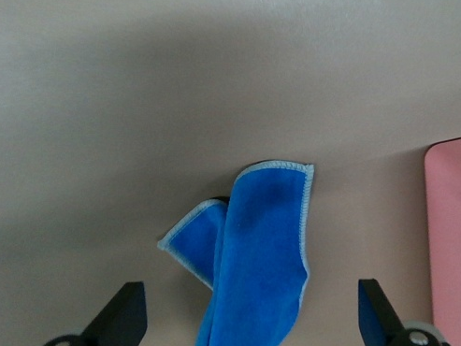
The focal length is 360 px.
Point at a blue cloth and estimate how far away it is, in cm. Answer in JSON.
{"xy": [242, 246], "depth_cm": 27.1}
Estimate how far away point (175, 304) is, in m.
0.323
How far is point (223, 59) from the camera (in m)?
0.253
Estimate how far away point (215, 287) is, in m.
0.272
